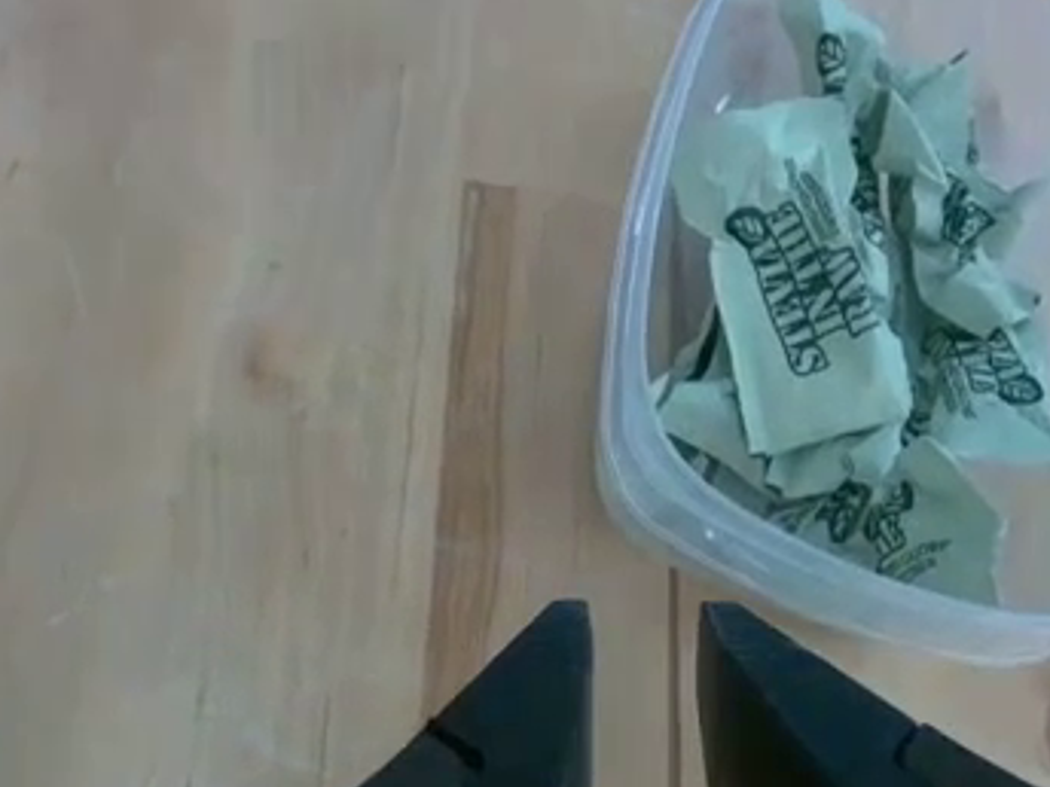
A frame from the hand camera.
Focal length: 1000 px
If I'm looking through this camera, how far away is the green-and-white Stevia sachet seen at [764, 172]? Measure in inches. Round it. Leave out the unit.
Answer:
7
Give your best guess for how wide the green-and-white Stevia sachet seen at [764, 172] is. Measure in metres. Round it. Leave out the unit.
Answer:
0.03
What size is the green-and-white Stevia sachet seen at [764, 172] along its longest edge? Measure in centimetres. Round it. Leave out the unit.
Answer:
6
